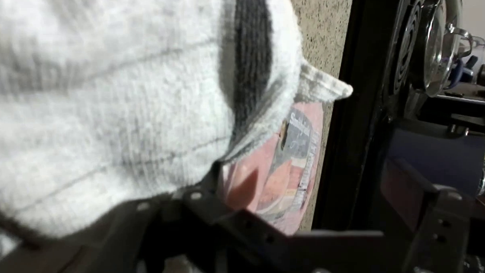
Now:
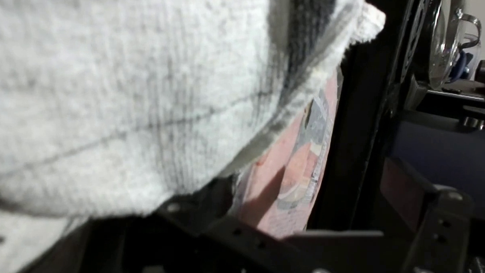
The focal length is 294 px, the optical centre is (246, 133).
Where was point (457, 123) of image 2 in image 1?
[445, 130]
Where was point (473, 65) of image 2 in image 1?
[476, 68]
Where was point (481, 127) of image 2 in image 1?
[466, 133]
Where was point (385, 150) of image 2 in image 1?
[381, 155]
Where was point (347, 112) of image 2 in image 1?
[344, 122]
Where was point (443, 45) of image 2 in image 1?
[439, 55]
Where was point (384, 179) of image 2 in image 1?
on the gripper
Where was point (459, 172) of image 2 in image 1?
[445, 174]
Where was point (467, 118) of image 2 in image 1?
[454, 126]
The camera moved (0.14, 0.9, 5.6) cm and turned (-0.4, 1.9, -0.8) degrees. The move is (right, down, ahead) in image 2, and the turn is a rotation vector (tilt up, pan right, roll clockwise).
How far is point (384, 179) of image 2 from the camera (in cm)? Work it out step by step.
In image 1: it moves with the camera, so can't triangulate
Depth ~ 15.8 cm
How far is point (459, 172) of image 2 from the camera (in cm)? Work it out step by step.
In image 1: (445, 174)
Lens distortion: small
With the camera's turn undone = (445, 174) rotated by (0.4, -1.9, 0.8) degrees = (430, 174)
Parallax in x = 430 - 459 = -29 px
Pixels from centre = 430 - 246 = 184 px
Depth = (focal length * move right - pixels from centre * move ahead) / parallax = (294 * 0.14 - 184 * 5.6) / (-29) = (41.16 - 1030.4) / (-29) = -989.24 / (-29) = 34.1 cm
